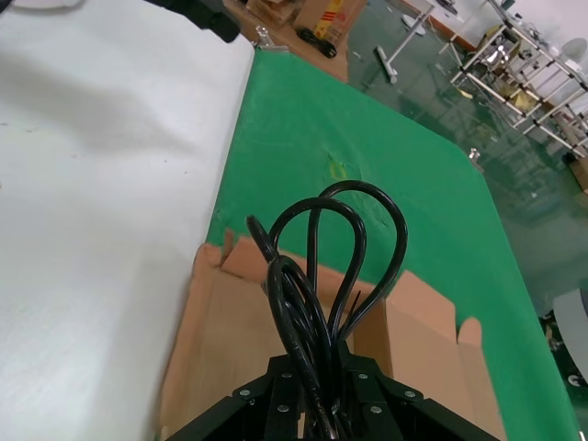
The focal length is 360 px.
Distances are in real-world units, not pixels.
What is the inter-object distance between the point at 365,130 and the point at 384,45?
341.1cm

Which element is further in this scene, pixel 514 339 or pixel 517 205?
pixel 517 205

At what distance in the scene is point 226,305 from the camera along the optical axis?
1.167 ft

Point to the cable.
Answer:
(322,257)

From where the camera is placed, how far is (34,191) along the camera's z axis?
33.6cm

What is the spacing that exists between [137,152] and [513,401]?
0.583 metres

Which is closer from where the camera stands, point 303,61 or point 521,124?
point 303,61

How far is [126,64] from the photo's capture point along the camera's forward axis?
0.487m

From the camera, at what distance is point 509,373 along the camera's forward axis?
51.2 cm

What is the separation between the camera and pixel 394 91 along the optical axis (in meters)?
3.083

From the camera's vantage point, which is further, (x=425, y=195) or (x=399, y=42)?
(x=399, y=42)

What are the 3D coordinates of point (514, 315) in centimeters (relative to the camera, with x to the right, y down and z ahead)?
(36.4, 15.5, 59.5)

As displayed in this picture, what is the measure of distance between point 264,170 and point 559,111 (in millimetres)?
5338

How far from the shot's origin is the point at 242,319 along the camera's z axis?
1.171ft

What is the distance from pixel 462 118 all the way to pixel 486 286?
3.333 m

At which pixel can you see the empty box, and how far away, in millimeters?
[216,340], 333 millimeters

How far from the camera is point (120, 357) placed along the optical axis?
0.294 metres

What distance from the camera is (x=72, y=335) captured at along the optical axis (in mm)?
287

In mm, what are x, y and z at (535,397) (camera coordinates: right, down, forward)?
(340, 248, 505)
